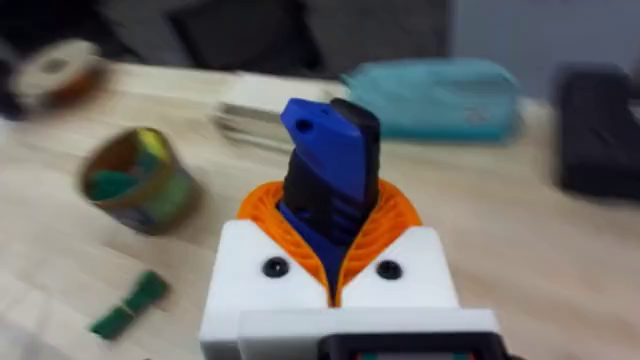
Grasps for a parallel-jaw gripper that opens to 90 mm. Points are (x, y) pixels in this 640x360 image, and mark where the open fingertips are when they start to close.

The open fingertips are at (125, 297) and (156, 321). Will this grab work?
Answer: Yes

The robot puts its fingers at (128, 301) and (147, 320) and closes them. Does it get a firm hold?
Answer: Yes

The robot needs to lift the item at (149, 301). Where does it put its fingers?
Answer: [[119, 301], [150, 324]]

